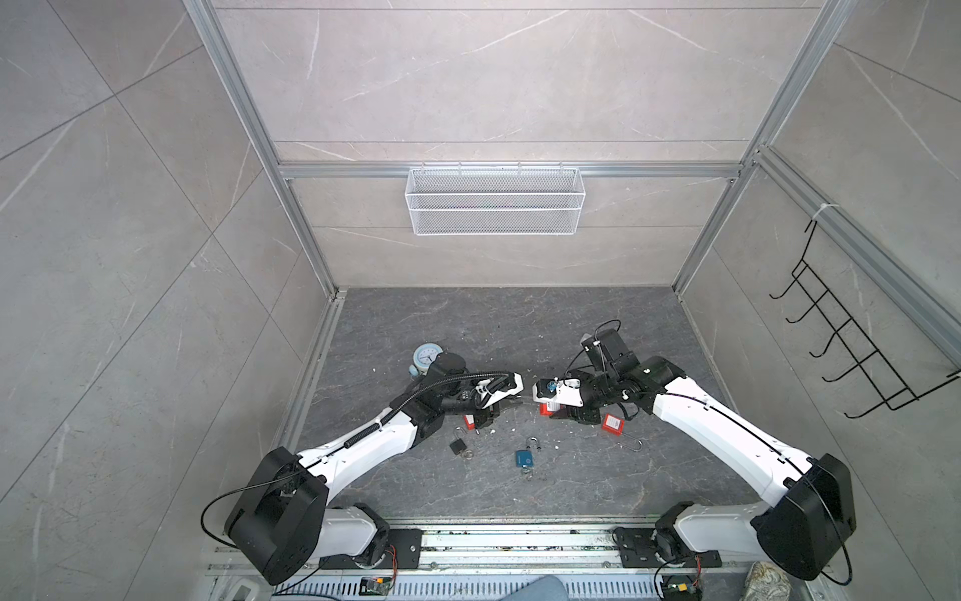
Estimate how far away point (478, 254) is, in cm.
117.0
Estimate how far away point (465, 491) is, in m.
0.828
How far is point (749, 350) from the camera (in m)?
0.975
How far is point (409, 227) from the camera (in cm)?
93.9
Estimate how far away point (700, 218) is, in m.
1.069
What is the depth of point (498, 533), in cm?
78.4
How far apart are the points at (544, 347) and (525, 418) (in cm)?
23.7
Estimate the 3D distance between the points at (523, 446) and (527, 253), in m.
0.594
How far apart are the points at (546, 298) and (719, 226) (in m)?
0.539
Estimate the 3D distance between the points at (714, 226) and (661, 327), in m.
0.326
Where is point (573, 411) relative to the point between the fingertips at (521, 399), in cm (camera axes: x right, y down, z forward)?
9.4, 0.9, -7.1
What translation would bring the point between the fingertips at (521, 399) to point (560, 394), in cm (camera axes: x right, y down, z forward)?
6.0, -3.2, -11.0
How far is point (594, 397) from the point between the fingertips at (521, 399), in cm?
16.5
